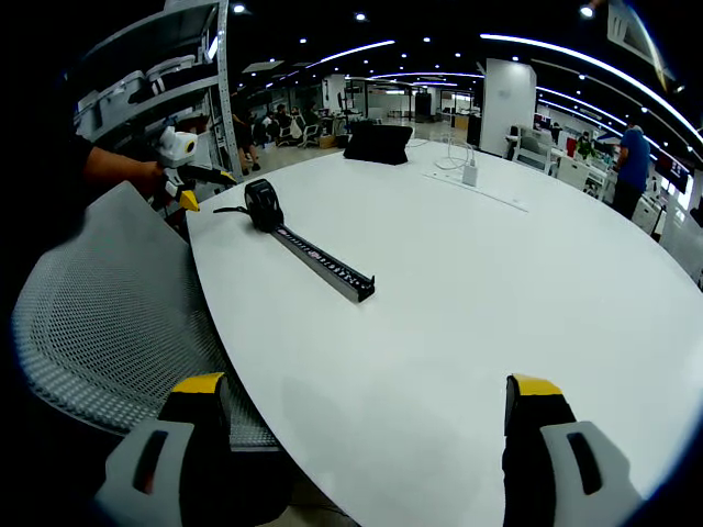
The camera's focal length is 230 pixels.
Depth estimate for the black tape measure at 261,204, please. About 36.0 centimetres.
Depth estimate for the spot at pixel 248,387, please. About 17.8 centimetres.
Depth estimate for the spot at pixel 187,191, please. About 30.9 centimetres.
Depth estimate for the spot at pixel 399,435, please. About 14.5 centimetres.
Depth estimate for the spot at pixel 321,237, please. About 36.2 centimetres.
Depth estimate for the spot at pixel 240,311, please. About 25.0 centimetres.
